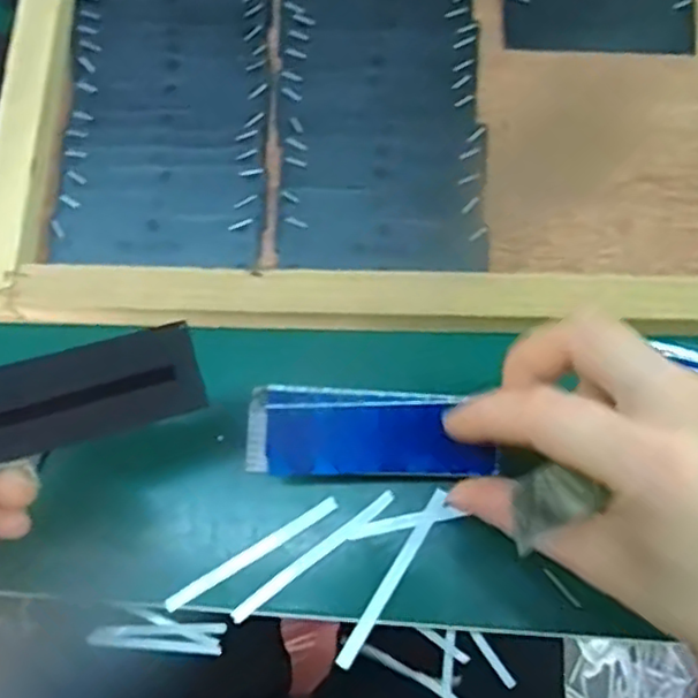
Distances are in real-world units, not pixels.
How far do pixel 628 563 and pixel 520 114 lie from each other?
219mm

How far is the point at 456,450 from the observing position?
277 millimetres

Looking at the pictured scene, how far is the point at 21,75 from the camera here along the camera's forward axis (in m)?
0.337

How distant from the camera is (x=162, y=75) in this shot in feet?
1.160

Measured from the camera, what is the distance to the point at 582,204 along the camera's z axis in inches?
13.20

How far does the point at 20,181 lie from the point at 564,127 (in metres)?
0.248

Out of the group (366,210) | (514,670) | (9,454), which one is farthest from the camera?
(514,670)

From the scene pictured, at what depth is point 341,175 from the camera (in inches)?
13.36

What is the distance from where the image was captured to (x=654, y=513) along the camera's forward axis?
206mm

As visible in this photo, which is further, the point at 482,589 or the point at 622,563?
the point at 482,589

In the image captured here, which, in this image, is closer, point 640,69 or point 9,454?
point 9,454

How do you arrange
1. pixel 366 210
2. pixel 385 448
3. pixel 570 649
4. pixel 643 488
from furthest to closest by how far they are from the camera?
pixel 570 649, pixel 366 210, pixel 385 448, pixel 643 488

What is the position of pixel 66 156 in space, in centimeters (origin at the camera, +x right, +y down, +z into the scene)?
(-12.9, -8.8, 34.1)

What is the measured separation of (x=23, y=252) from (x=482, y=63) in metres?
0.228

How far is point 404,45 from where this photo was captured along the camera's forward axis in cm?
35.9

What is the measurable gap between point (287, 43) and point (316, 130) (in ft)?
0.166

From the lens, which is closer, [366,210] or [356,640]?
[356,640]

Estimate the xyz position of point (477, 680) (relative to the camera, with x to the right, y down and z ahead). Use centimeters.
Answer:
(7.8, 20.2, 45.5)

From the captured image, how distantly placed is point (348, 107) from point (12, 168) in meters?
0.153

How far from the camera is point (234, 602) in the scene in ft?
0.962

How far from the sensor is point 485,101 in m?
0.353

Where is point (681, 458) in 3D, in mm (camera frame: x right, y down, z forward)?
(90, 30, 201)

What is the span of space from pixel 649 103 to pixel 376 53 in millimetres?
132
